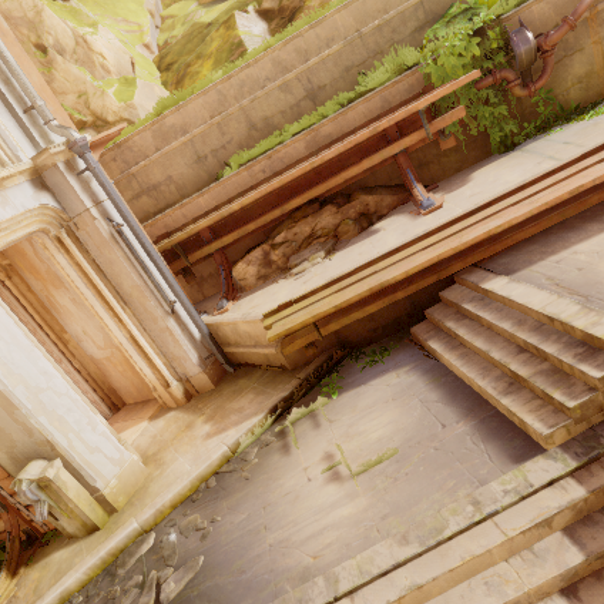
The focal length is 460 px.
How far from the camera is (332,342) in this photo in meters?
7.25

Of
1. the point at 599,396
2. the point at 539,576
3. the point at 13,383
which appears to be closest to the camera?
the point at 539,576

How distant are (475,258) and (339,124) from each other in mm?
3880

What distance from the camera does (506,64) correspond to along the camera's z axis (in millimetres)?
8131

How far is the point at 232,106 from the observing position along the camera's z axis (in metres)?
9.55

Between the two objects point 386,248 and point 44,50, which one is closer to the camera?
point 386,248

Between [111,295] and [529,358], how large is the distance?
247 inches

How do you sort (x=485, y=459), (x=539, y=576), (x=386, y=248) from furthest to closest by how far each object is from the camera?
(x=386, y=248)
(x=485, y=459)
(x=539, y=576)

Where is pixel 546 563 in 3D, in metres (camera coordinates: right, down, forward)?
(1.91, 2.05, 3.37)

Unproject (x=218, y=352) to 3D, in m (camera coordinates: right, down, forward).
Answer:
(-1.52, 0.96, 8.20)

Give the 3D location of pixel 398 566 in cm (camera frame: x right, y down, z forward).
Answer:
(82, 226, 367)

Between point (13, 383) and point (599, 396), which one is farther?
point (13, 383)

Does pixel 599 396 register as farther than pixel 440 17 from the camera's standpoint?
No

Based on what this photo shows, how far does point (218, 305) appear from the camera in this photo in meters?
8.54

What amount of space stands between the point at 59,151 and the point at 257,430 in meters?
5.00

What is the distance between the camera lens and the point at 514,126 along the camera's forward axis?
8.35m

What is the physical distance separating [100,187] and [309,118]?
14.7 ft

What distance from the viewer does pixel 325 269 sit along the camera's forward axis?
764 cm

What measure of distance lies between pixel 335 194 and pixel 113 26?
11.8 m

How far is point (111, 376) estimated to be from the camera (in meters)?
9.28

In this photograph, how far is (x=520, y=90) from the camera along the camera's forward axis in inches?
320

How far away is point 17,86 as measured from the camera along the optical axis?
23.0 feet

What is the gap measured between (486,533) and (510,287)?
9.99 feet
